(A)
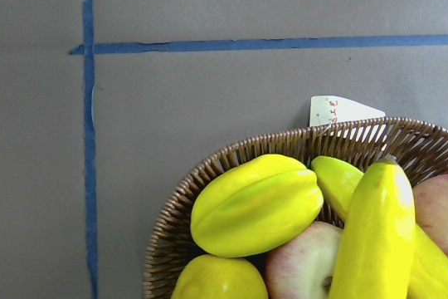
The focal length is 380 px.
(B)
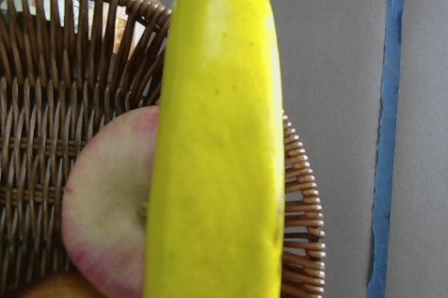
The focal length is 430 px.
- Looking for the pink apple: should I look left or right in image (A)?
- right
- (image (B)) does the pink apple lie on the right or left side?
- left
